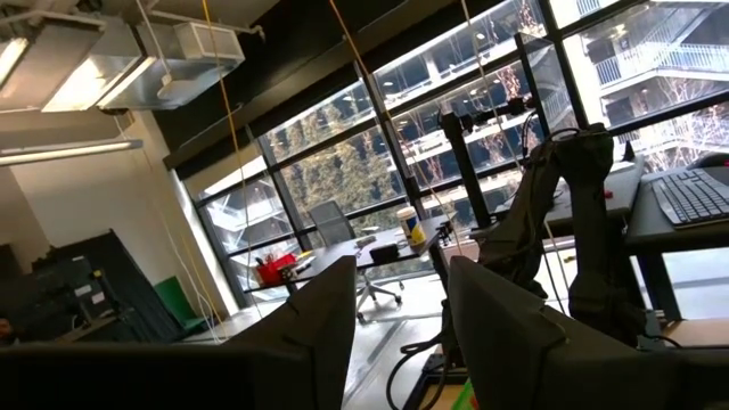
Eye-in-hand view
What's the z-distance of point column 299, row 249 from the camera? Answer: 4.30 m
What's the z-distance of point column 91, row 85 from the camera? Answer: 3.18 m
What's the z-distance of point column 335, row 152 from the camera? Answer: 3.80 m
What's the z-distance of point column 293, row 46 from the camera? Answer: 3.47 m
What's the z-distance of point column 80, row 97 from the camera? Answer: 3.29 m
